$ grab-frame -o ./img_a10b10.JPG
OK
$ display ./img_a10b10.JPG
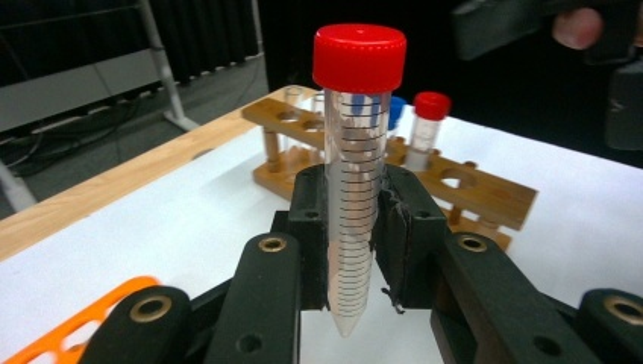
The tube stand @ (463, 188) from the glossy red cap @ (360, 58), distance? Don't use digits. Seventeen centimetres.
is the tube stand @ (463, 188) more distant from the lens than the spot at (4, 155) No.
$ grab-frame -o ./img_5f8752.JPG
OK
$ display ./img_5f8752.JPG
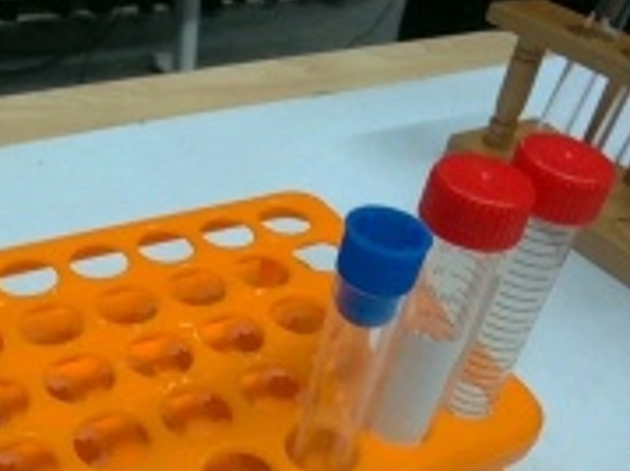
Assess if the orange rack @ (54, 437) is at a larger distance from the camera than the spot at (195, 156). No.
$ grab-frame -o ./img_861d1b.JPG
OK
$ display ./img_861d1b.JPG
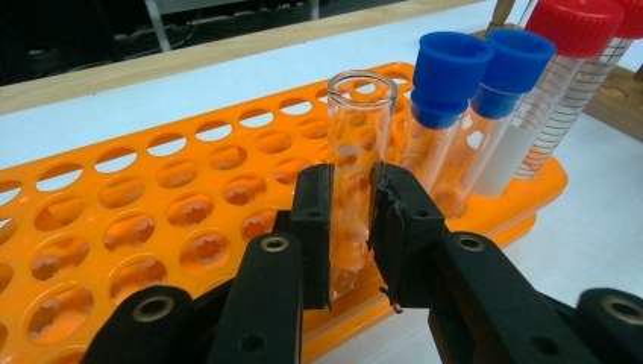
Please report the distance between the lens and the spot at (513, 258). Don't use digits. Seventeen centimetres.
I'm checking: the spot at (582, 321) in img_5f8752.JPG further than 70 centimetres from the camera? No.
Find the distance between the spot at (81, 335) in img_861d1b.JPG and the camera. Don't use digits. Ten centimetres.
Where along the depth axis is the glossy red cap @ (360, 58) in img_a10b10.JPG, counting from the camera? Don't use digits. Six centimetres.
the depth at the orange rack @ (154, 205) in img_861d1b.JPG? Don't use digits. Thirteen centimetres.
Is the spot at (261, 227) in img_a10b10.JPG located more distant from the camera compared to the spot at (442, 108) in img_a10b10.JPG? Yes.
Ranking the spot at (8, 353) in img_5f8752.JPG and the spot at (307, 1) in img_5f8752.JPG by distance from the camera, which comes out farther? The spot at (307, 1) in img_5f8752.JPG.
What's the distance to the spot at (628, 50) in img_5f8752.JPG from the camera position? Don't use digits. Thirty-five centimetres.
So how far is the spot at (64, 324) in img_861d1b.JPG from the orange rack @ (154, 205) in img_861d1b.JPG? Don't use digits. Five centimetres.
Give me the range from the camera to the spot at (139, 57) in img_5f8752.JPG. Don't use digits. Two hundred four centimetres.
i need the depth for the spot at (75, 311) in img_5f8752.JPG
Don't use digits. Twenty-one centimetres.
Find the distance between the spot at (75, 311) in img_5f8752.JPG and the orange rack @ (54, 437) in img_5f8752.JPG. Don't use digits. Five centimetres.
